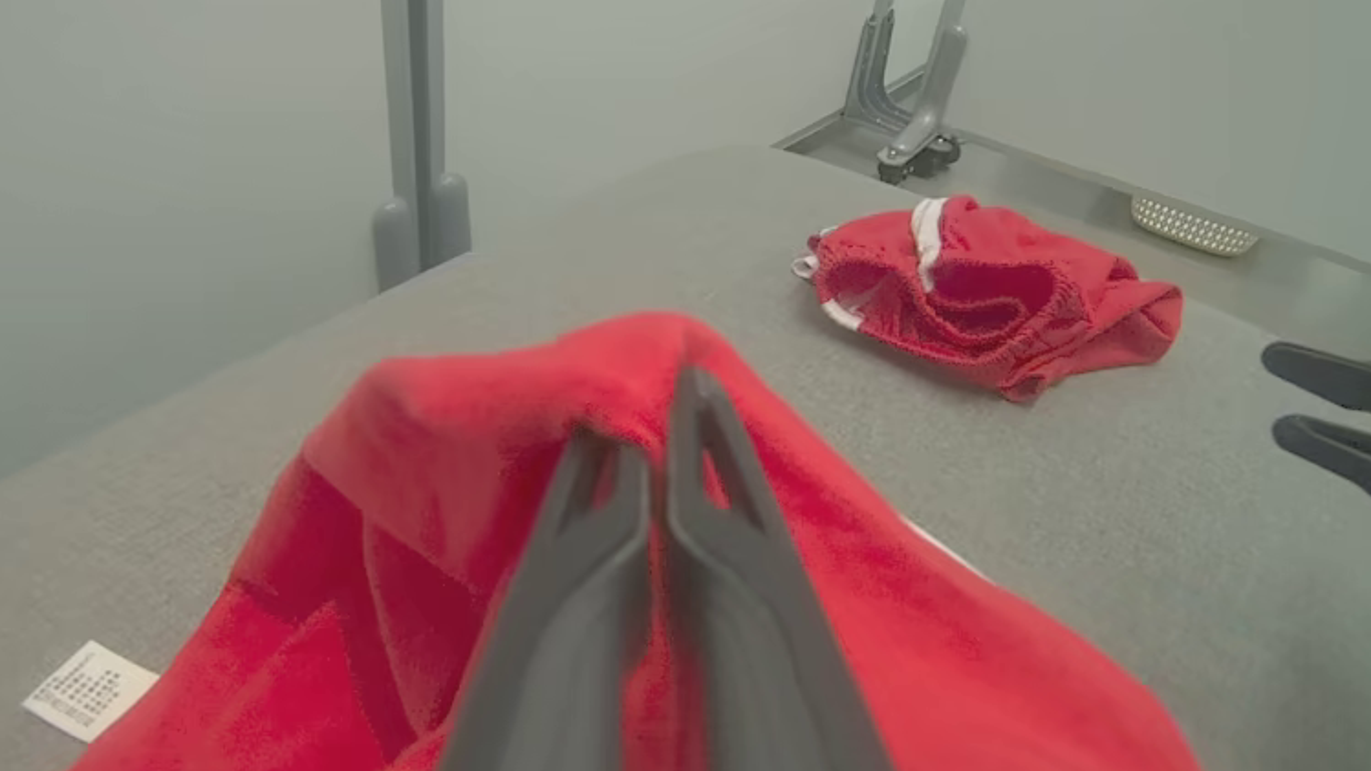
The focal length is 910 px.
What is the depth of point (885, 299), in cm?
45.3
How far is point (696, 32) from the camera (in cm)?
109.7
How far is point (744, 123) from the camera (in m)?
1.284
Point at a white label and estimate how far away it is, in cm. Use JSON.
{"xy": [92, 689], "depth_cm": 25.4}
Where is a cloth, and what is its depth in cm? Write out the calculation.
Pixel: (945, 277)
Endpoints: (834, 229), (1145, 362)
Size in pixels = sqrt((1145 - 834)**2 + (362 - 229)**2) = 338 px
Actual size ~ 17.8 cm
Distance = focal length * actual size / size in pixels = 910 * 17.8 / 338 = 47.9 cm
